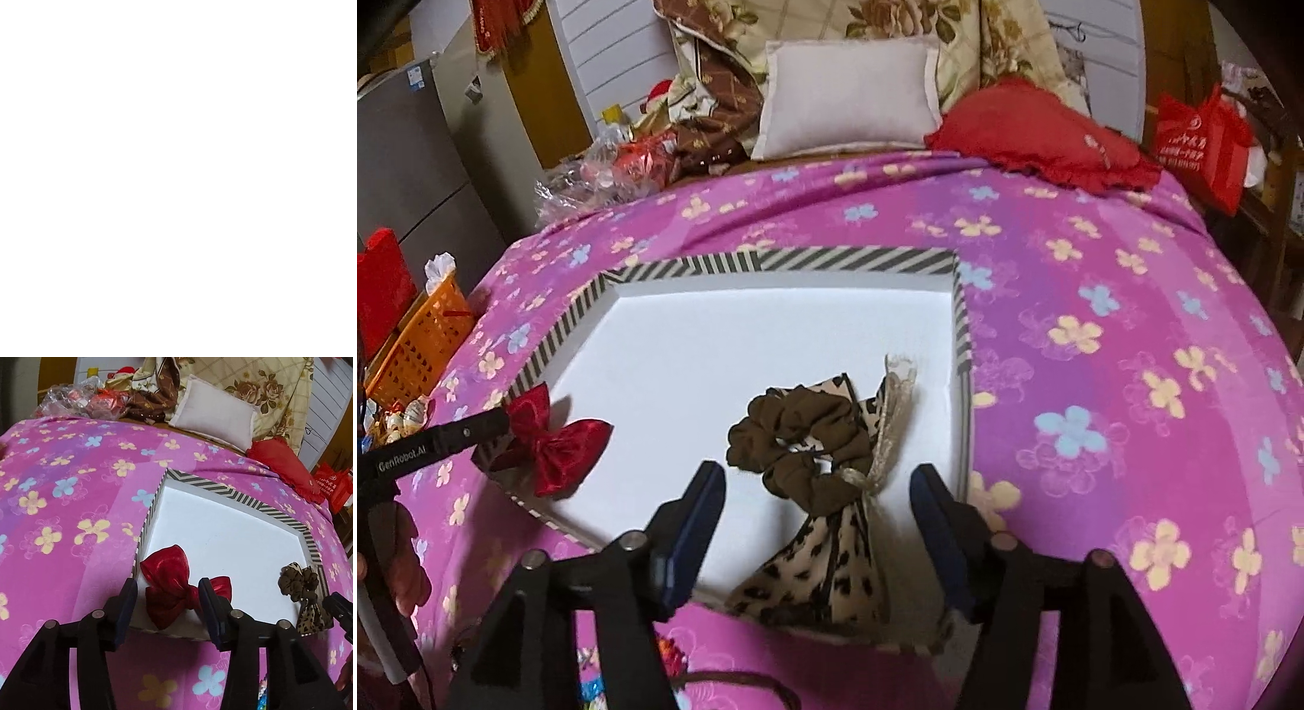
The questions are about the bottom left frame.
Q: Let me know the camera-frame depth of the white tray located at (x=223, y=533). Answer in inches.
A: 9.5 in
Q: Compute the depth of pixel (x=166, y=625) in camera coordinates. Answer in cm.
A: 12.6 cm
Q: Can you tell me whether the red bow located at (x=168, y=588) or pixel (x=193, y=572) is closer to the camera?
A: the red bow located at (x=168, y=588)
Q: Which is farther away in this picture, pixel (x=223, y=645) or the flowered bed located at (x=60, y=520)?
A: the flowered bed located at (x=60, y=520)
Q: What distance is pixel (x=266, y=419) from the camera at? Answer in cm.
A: 66.4 cm
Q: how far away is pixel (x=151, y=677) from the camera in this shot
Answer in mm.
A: 109 mm
